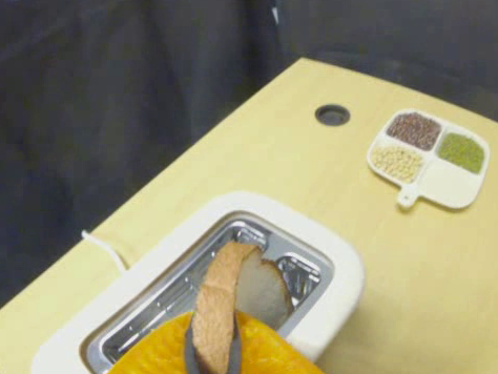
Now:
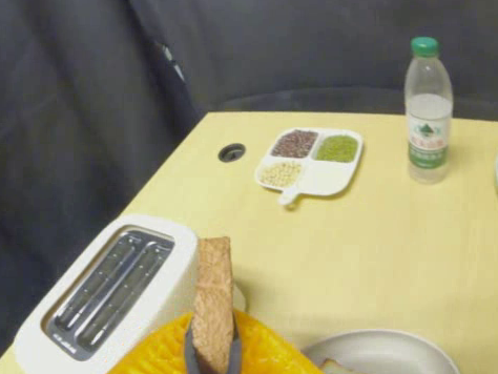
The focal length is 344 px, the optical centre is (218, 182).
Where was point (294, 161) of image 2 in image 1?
[415, 151]
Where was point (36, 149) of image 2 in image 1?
[87, 58]
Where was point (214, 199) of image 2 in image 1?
[309, 169]
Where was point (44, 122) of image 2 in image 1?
[105, 28]
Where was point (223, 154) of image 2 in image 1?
[320, 114]
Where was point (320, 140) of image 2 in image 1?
[444, 135]
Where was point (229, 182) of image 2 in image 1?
[328, 152]
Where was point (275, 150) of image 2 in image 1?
[392, 130]
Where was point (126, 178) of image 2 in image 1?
[184, 103]
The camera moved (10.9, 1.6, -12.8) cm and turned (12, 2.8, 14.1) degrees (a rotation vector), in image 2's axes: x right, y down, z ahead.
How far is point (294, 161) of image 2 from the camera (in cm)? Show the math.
Match in image 1: (415, 151)
Lens distortion: too large to triangulate
Depth ≈ 55.7 cm
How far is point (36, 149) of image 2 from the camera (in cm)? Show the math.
Match in image 1: (87, 58)
Lens distortion: too large to triangulate
Depth ≈ 72.2 cm
